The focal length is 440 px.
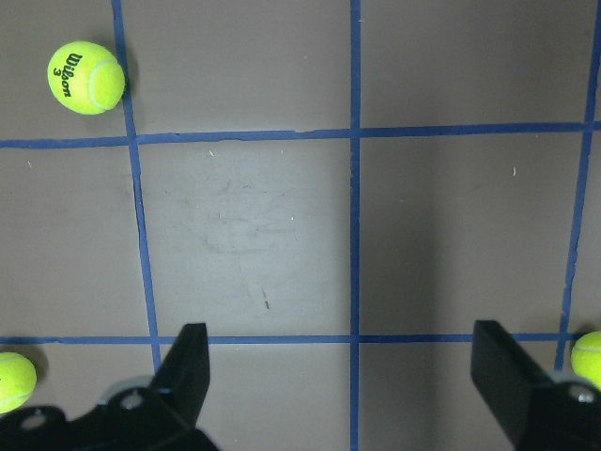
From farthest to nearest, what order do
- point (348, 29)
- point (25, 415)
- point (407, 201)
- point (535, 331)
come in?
1. point (535, 331)
2. point (407, 201)
3. point (348, 29)
4. point (25, 415)

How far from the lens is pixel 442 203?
0.476 meters

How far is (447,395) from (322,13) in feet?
1.491

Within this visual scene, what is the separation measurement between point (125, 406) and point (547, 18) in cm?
49.5

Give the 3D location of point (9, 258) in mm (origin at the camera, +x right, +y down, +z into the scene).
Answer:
(-347, 41, 509)

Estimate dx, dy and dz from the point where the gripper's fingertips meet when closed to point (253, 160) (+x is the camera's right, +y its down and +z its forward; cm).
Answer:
(-7.1, -10.7, 31.3)

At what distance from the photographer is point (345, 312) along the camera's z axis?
1.676ft

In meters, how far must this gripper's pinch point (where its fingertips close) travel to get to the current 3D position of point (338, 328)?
0.367

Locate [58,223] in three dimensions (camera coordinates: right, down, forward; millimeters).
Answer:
(-283, -1, 497)

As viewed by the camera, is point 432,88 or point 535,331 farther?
point 535,331

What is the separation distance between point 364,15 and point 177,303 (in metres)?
0.374

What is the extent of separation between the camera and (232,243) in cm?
49.5

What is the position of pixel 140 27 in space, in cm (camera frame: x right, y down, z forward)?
(-17.0, -19.9, 44.4)

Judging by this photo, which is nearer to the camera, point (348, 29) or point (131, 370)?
point (348, 29)

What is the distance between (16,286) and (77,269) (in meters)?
0.080

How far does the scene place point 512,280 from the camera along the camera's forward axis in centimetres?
49.4

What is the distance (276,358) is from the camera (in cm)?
52.8

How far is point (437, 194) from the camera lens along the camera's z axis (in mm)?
474

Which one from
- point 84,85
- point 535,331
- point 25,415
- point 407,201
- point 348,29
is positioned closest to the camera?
point 25,415

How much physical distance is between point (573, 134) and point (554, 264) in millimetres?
142

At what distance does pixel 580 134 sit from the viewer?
454 mm

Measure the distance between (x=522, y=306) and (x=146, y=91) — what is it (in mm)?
478

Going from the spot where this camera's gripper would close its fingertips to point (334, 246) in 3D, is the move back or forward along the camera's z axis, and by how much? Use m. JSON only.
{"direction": "forward", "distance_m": 0.333}

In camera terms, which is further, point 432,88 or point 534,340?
point 534,340

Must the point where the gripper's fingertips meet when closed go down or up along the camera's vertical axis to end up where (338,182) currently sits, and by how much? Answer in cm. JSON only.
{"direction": "up", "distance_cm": 8.3}

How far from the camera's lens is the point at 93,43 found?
1.357ft

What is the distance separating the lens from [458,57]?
44.1cm
